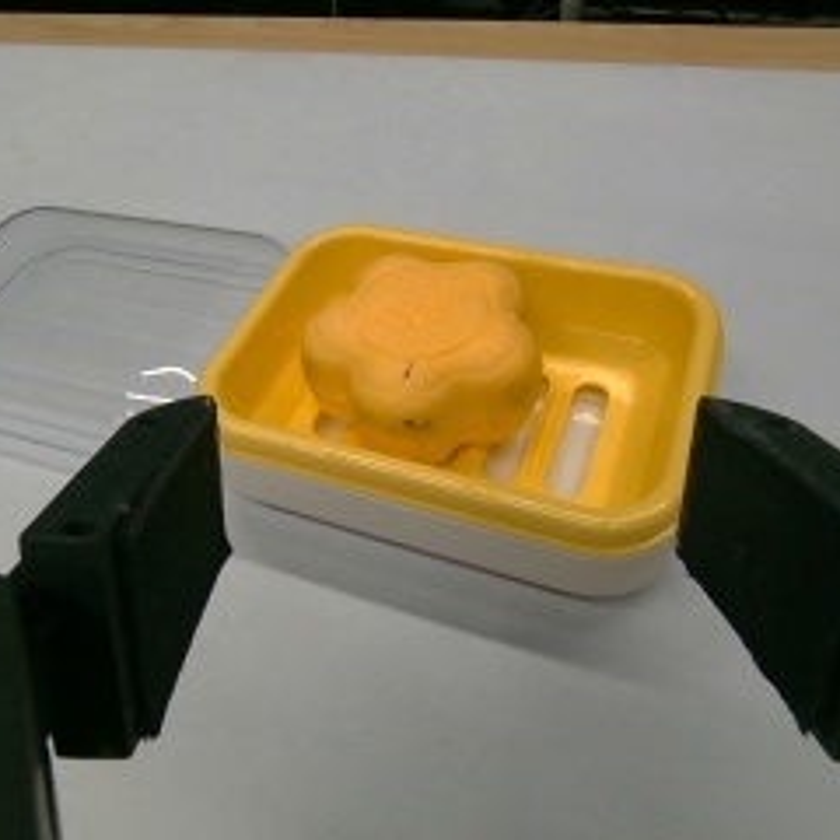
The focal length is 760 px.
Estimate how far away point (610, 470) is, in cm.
20.5
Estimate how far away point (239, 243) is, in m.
0.305
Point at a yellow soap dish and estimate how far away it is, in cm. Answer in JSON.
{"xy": [544, 509], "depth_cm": 16.8}
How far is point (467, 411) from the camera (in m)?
0.187
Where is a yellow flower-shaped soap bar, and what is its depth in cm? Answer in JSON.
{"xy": [421, 358], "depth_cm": 18.7}
